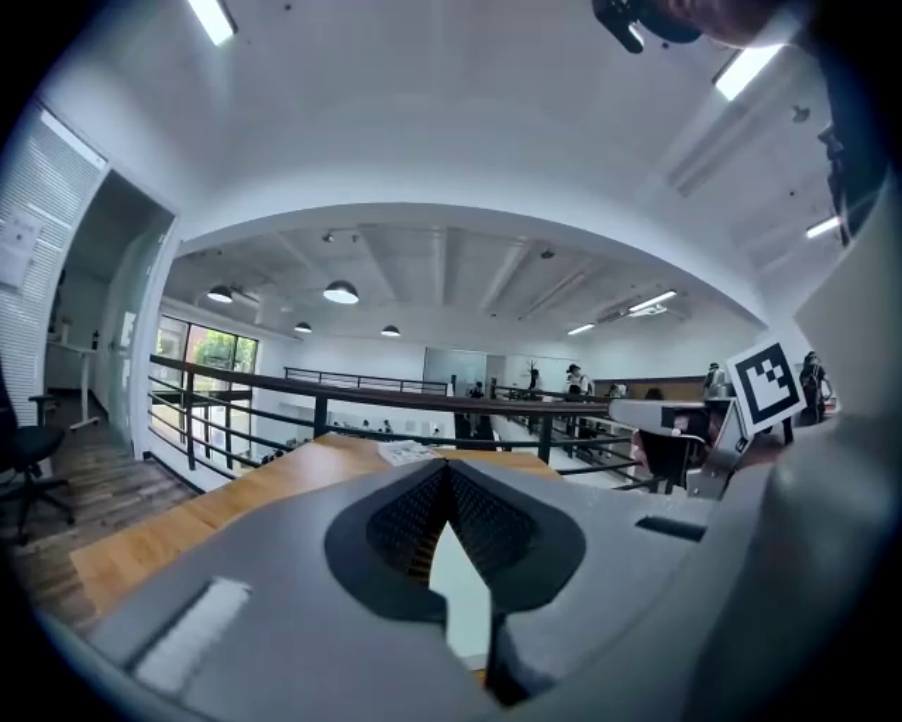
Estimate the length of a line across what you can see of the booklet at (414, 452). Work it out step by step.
Real size ≈ 21.4 cm
Endpoints: (379, 454), (434, 451)
Apparent size = √((434 - 379)² + (454 - 451)²) = 55 px
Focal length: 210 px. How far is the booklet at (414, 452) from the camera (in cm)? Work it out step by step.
Depth = focal length · real size / apparent size = 210 · 21.4 / 55 = 81.7 cm
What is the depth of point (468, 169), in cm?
121.6
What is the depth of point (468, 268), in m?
4.889
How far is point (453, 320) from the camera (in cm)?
743.9
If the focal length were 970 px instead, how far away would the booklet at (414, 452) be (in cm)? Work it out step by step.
Depth = focal length · real size / apparent size = 970 · 21.4 / 55 = 377.4 cm
